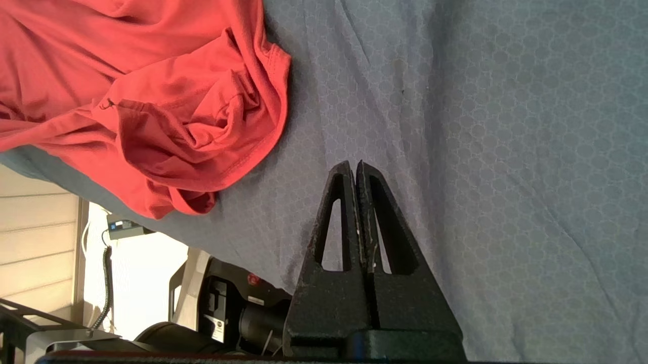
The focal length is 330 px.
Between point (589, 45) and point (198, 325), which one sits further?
point (198, 325)

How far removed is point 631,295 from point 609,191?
0.052 m

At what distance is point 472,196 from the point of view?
0.187m

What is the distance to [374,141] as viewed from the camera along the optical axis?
205mm

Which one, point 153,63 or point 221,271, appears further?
point 221,271

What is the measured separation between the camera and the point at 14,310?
523 mm

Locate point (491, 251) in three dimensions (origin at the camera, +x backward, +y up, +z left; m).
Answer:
(-0.186, -0.039, -0.094)

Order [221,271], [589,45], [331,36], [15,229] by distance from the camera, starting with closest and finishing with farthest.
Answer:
[589,45]
[331,36]
[221,271]
[15,229]

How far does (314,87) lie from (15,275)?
149.8 cm

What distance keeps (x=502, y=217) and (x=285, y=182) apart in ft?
0.474

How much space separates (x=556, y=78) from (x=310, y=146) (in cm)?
14.7

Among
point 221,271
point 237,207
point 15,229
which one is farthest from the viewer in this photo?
point 15,229

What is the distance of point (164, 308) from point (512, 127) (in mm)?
1259

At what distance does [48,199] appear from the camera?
117.8 cm

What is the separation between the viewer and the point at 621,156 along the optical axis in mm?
158

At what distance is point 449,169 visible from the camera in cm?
19.1

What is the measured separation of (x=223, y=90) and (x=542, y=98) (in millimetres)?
196

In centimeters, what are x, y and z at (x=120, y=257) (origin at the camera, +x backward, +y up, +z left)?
(-121.2, -27.8, 77.9)

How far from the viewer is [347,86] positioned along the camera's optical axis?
0.207 metres

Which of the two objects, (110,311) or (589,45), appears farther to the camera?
(110,311)

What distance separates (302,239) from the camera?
0.814 feet

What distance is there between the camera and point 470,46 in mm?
181

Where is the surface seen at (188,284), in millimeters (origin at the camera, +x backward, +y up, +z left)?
(-759, -239, 327)
